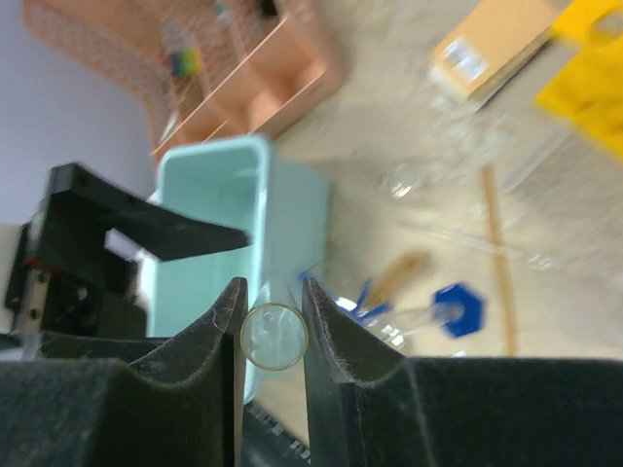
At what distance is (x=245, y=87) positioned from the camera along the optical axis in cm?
59.6

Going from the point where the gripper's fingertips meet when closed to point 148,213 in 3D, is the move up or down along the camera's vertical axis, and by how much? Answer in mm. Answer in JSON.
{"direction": "up", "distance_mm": 30}

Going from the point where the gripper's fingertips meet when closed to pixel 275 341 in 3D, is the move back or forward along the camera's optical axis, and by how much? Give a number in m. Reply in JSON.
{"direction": "back", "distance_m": 0.043}

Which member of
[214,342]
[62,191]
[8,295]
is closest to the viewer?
[214,342]

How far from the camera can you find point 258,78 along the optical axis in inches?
22.26

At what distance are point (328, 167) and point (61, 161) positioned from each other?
508 millimetres

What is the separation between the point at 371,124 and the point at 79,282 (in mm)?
397

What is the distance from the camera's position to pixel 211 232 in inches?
10.86

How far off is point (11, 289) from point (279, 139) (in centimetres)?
47.1

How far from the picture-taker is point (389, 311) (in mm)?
495

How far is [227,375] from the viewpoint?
6.4 centimetres

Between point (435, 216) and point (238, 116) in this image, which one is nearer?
point (435, 216)

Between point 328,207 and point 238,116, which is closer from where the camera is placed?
point 328,207

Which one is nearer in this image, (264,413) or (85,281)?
(85,281)

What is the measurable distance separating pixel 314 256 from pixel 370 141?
15.8 centimetres

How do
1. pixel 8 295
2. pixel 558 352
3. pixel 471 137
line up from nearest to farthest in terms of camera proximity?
pixel 8 295, pixel 558 352, pixel 471 137

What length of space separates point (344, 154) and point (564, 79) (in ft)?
0.808

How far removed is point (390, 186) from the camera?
20.00 inches

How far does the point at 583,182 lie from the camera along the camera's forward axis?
38.8 cm

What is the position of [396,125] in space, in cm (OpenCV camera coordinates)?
(9.9, -12.7, 50.8)

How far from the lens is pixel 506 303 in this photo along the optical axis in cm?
42.2

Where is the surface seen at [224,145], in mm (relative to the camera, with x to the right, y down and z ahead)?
(-100, -101, 480)

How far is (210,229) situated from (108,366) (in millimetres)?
249

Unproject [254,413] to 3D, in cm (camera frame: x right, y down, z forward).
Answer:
(-8.6, 26.9, 62.0)

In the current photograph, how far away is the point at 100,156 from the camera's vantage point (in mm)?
785

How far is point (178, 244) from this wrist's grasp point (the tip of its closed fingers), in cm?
15.5

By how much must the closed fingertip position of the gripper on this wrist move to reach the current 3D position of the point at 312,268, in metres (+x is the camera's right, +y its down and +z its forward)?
(0.014, 0.026, 0.384)
